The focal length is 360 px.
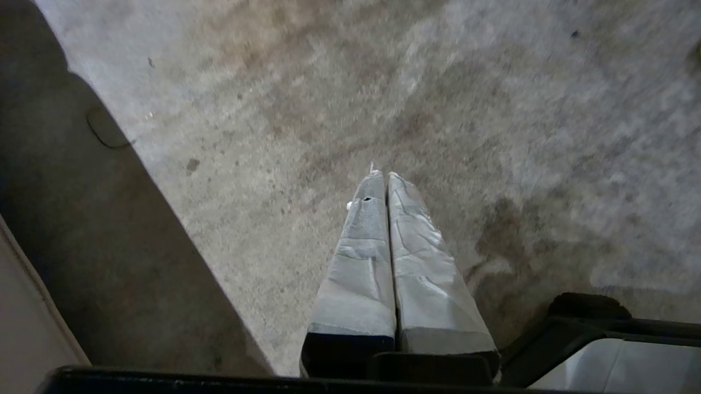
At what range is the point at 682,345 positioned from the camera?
33.1cm

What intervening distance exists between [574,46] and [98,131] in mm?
826

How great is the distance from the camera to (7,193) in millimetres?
600

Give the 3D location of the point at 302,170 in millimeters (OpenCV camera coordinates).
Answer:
(-83, -51, 593)

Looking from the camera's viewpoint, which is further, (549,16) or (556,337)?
(549,16)

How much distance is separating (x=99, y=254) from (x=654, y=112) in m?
0.964

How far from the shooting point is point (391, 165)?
0.591 m

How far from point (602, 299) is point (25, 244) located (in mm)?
923

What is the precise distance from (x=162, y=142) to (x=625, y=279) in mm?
810

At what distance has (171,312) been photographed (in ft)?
1.925

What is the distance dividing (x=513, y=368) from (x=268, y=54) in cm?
58.2

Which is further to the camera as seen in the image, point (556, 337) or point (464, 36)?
point (464, 36)

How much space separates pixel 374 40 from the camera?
601mm

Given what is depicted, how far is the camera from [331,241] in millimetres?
587

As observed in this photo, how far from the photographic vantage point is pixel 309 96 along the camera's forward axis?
0.598 metres

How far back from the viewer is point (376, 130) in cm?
59.5

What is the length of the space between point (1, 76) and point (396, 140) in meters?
0.692

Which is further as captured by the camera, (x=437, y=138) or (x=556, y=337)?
(x=437, y=138)

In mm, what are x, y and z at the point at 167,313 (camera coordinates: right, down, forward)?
(-307, 188, 587)

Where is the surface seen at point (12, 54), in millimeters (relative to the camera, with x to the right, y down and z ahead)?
(-588, -255, 612)

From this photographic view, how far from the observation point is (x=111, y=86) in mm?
606
